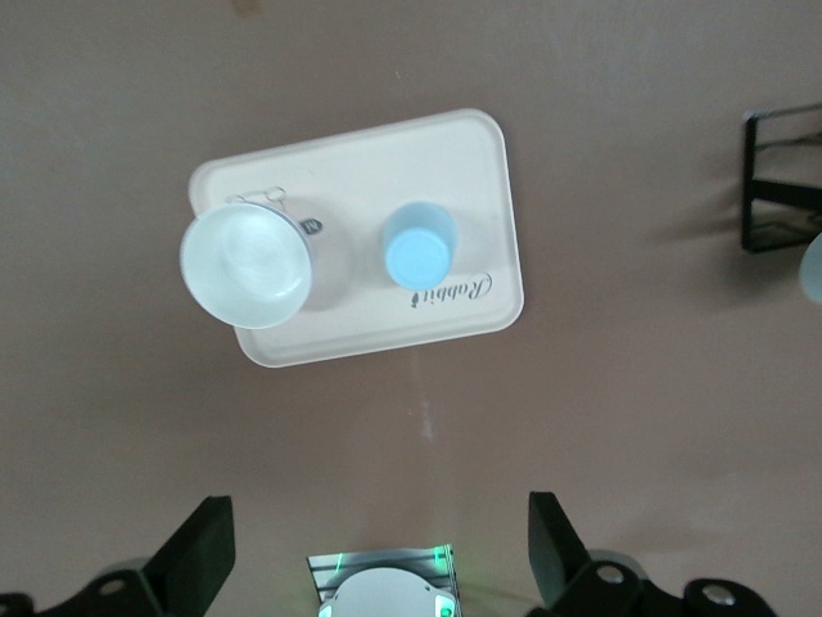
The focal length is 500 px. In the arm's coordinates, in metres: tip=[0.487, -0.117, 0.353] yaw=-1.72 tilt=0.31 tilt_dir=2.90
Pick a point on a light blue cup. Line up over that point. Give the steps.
Light blue cup: pixel (420, 232)
Spot straight below the gripper: (411, 262)
Offset right in the picture ≈ 0.008 m
Offset up in the picture ≈ 0.027 m
Picture right, in the arm's axes = (cos(yaw), sin(yaw)) = (cos(-1.72), sin(-1.72)) = (-0.149, -0.989)
Picture up, in the arm's axes = (-sin(yaw), cos(yaw)) = (0.989, -0.149)
Move = offset right × picture right + offset up × picture up = 0.008 × (-0.149, -0.989) + 0.027 × (0.989, -0.149) = (0.026, -0.012) m
New position = tip + move = (0.487, -0.117) + (0.026, -0.012) = (0.513, -0.129) m
Distance to move = √(0.026² + (-0.012)²) = 0.029 m
Lined up before moving (within 0.02 m)? 0.029 ≥ 0.02, so no
